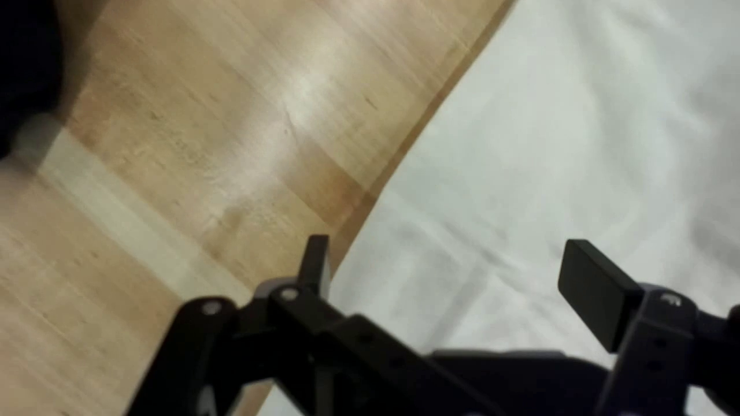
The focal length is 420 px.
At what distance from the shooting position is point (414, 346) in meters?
0.22

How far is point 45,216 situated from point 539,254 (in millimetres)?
250

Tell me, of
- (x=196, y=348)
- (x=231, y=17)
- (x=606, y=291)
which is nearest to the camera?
(x=196, y=348)

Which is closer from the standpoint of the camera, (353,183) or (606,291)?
(606,291)

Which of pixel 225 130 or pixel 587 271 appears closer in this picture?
pixel 587 271

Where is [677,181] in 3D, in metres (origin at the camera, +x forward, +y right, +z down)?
(0.220, 0.160, -0.014)

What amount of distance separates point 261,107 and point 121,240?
97 millimetres

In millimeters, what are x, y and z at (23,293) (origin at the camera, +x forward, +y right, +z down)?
(213, -174, 43)

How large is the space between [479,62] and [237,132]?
0.13 meters

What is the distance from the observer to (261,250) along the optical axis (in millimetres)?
215

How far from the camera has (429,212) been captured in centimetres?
21.6

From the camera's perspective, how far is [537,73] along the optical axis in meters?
0.21

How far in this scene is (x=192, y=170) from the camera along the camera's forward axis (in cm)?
21.2

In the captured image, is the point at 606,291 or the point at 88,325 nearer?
the point at 606,291

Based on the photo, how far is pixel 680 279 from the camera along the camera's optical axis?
222mm

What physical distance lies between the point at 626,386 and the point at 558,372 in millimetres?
16

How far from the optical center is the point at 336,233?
0.21 metres

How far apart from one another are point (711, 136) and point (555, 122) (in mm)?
83

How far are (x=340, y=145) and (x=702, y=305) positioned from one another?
0.21 metres

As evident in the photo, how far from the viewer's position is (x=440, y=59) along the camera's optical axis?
0.21 meters

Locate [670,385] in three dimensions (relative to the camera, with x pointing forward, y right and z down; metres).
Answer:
(0.079, 0.056, 0.033)

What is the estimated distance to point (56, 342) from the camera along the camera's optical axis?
214 millimetres

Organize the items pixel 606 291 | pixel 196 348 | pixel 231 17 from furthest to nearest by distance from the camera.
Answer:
pixel 231 17, pixel 606 291, pixel 196 348
